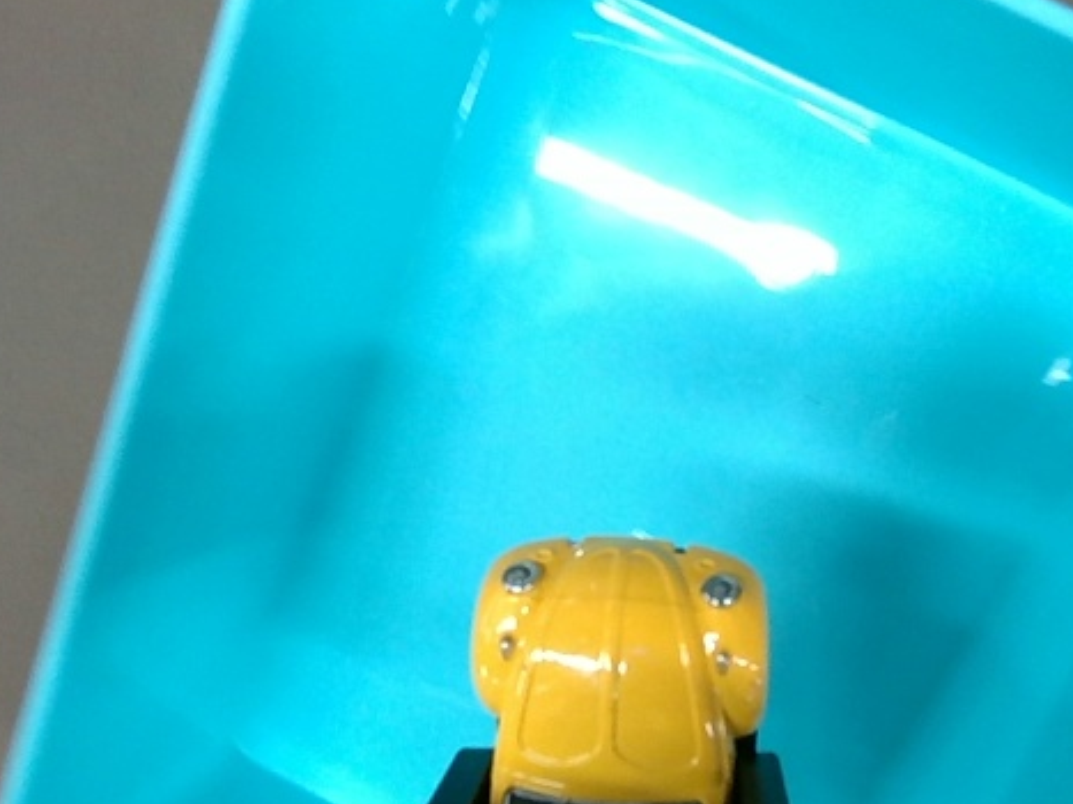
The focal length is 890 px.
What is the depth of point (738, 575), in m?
0.143
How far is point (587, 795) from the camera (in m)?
0.127
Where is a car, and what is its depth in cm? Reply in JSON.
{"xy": [621, 646], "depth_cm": 13.2}
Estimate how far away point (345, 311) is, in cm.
26.6
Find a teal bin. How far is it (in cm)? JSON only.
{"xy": [826, 258], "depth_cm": 26.6}
